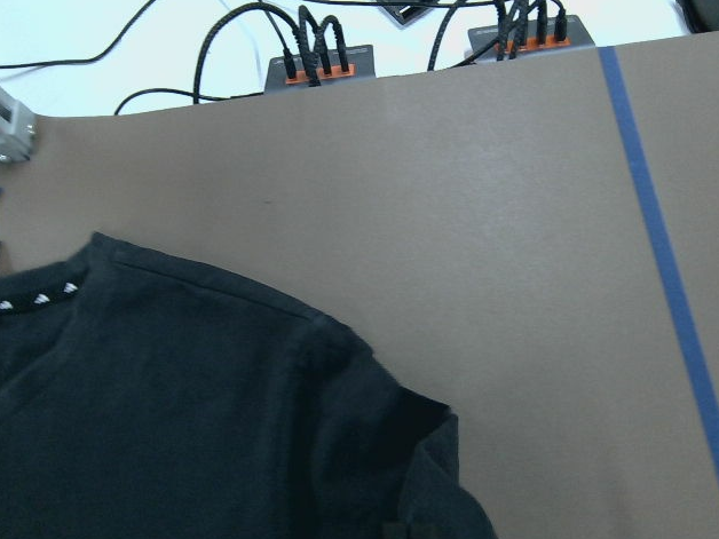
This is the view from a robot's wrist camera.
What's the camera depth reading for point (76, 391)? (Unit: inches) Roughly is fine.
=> around 12in
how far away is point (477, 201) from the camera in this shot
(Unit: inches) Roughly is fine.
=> around 12in
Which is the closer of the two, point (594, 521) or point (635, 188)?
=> point (594, 521)
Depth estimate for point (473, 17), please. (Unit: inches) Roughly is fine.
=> around 19in
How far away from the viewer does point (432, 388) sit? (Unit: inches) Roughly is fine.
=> around 11in
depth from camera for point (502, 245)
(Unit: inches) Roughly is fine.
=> around 12in
